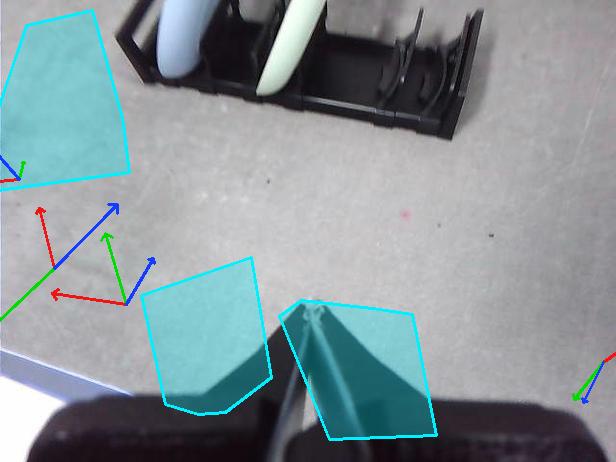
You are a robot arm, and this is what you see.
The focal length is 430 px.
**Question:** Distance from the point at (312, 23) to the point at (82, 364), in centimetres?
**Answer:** approximately 40.0 centimetres

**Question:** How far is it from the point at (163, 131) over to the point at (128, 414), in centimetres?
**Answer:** approximately 52.9 centimetres

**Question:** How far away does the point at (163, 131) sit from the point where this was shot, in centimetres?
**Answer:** approximately 53.6 centimetres

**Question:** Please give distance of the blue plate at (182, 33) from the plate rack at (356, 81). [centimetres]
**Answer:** approximately 20.6 centimetres

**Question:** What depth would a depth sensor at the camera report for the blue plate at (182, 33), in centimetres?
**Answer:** approximately 44.1 centimetres

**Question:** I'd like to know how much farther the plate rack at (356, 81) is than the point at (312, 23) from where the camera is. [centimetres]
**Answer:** approximately 13.1 centimetres

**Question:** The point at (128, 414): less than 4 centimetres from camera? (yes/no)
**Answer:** no

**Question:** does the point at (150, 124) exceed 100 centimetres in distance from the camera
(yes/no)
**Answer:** no

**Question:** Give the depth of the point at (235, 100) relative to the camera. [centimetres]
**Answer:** approximately 54.5 centimetres

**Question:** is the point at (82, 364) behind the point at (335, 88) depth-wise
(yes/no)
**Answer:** no

